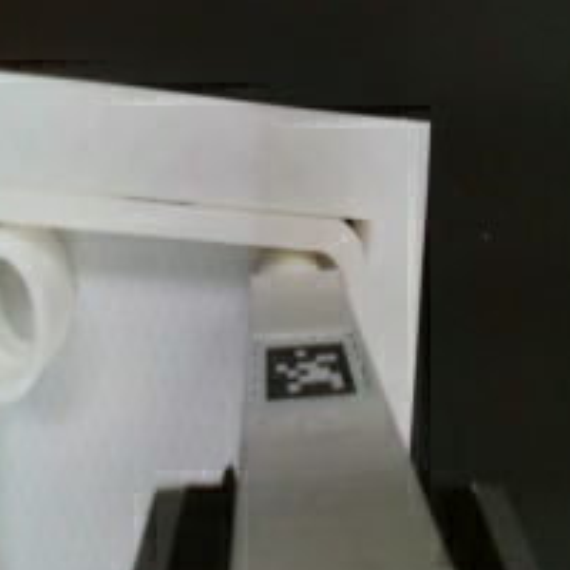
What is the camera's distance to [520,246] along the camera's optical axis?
0.638 ft

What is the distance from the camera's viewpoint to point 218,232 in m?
0.16

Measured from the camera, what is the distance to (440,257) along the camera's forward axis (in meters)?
0.19

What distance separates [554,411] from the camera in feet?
0.68

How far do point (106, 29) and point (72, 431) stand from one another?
9.1 centimetres

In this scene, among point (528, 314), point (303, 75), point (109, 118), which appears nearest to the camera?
point (109, 118)

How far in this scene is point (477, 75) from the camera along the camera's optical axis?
18.4cm

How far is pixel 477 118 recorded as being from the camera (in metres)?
0.19

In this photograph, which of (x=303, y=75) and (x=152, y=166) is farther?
(x=303, y=75)

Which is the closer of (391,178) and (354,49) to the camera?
(391,178)

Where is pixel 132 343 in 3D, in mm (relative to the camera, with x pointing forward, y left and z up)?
(185, 62, -13)

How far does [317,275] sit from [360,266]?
16 mm

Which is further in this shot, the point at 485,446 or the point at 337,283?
the point at 485,446

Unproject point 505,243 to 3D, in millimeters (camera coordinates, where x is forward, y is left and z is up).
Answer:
(194, -96, 10)

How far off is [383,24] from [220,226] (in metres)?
0.08

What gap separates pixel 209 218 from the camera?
0.16m

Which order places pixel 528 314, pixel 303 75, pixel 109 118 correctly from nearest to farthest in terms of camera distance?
pixel 109 118 → pixel 303 75 → pixel 528 314

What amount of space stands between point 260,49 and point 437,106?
7.3 cm

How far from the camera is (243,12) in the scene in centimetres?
17.4

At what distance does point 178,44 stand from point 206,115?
3.3cm

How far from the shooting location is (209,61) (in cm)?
17.5

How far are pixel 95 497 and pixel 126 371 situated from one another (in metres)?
0.03

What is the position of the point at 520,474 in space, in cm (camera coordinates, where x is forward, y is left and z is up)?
(20.9, -11.0, -5.0)
